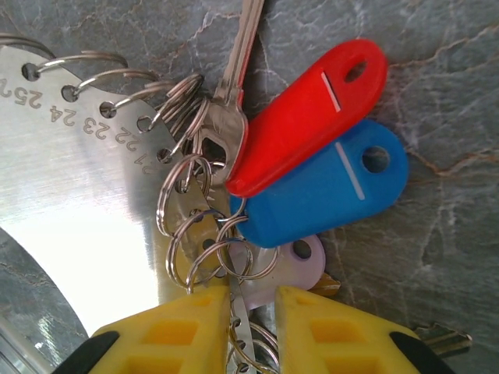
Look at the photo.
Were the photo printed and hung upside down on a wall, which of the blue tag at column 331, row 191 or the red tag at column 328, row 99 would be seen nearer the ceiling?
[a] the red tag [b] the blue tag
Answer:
[b] the blue tag
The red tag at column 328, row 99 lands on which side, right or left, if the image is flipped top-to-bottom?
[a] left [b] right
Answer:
[b] right
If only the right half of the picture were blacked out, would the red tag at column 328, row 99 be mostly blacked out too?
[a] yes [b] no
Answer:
[a] yes
